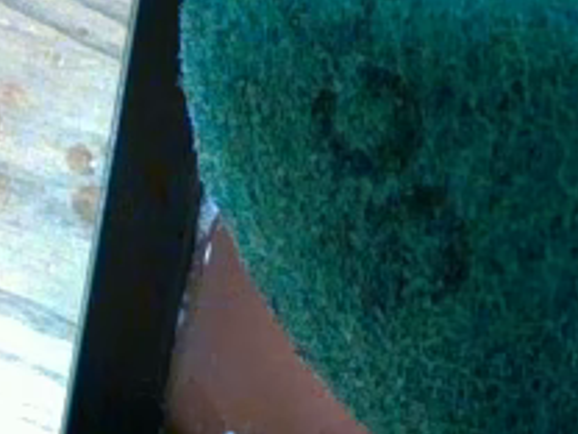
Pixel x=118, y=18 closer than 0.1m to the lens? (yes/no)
No.
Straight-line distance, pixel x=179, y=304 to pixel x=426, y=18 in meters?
0.177m.
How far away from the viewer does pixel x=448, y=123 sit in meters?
0.064m.
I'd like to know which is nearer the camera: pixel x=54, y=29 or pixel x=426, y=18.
Pixel x=426, y=18.
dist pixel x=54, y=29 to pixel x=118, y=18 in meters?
0.016m.
